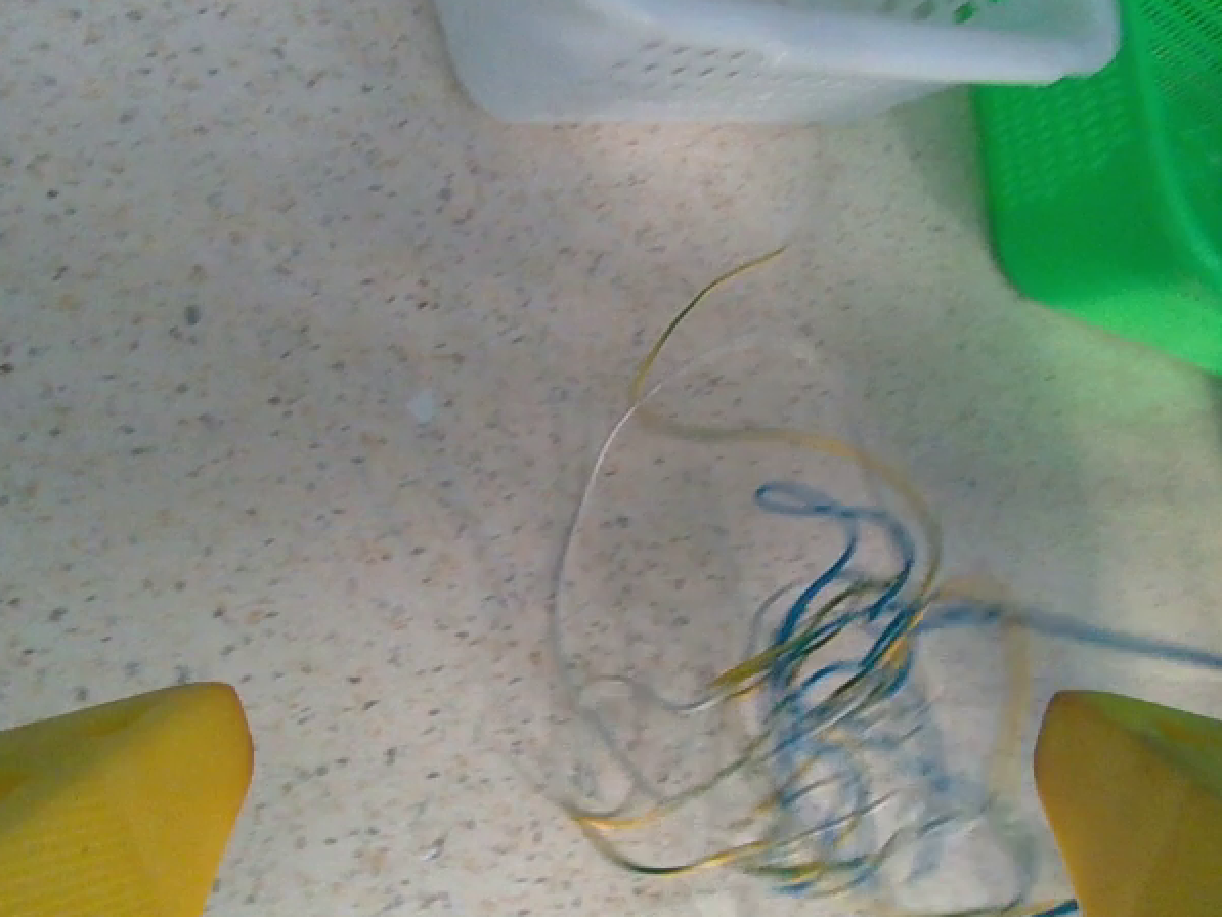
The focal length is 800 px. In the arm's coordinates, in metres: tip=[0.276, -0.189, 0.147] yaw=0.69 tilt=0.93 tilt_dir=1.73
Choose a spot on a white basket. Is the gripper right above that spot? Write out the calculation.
White basket: pixel (758, 35)
Spot straight below the gripper: (342, 700)
Gap right in the picture ~ 0.050 m
Gap up in the picture ~ 0.149 m
Picture right, in the arm's axes = (cos(yaw), sin(yaw)) = (cos(0.69), sin(0.69)) = (0.771, 0.637)
Picture up, in the arm's axes = (-sin(yaw), cos(yaw)) = (-0.637, 0.771)
Move = gap right * picture right + gap up * picture up = 0.050 * (0.771, 0.637) + 0.149 * (-0.637, 0.771) = (-0.056, 0.147) m
Target = tip + move = (0.276, -0.189) + (-0.056, 0.147) = (0.220, -0.042) m
Length of the move = sqrt((-0.056)**2 + 0.147**2) = 0.157 m
Lined up (within 0.02 m)? 0.157 >= 0.02, so no
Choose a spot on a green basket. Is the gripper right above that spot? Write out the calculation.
Green basket: pixel (1135, 175)
Spot straight below the gripper: (342, 700)
Gap right in the picture ~ 0.272 m
Gap up in the picture ~ 0.207 m
Picture right, in the arm's axes = (cos(yaw), sin(yaw)) = (cos(0.69), sin(0.69)) = (0.771, 0.637)
Picture up, in the arm's axes = (-sin(yaw), cos(yaw)) = (-0.637, 0.771)
Move = gap right * picture right + gap up * picture up = 0.272 * (0.771, 0.637) + 0.207 * (-0.637, 0.771) = (0.078, 0.333) m
Target = tip + move = (0.276, -0.189) + (0.078, 0.333) = (0.354, 0.144) m
Length of the move = sqrt(0.078**2 + 0.333**2) = 0.342 m
Lined up (within 0.02 m)? 0.342 >= 0.02, so no
